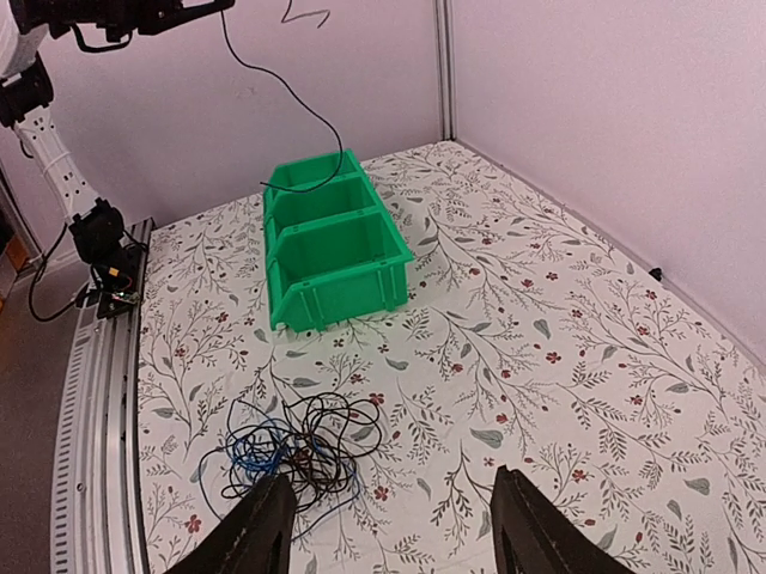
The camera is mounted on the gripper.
Operator: fingertips to the metal rail at (x=97, y=519), forward component along the gripper's pointing direction only?
Robot: The metal rail at (x=97, y=519) is 11.1 centimeters ahead.
Operator: Could you tell me the side and height adjustment to line the gripper up with the metal rail at (x=97, y=519)?
Robot: That's 30.4 centimeters to the left and 26.9 centimeters down.
